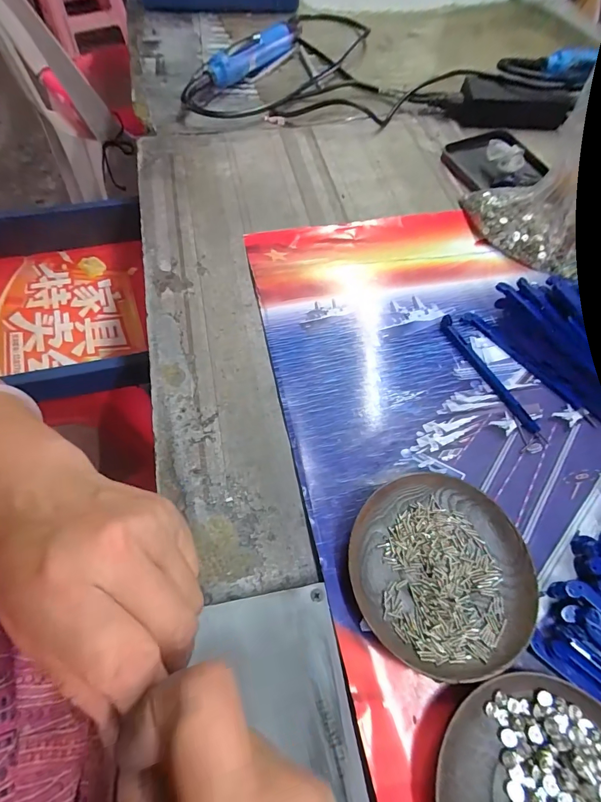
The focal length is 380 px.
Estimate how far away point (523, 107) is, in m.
0.481
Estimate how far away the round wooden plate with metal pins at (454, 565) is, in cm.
24.7
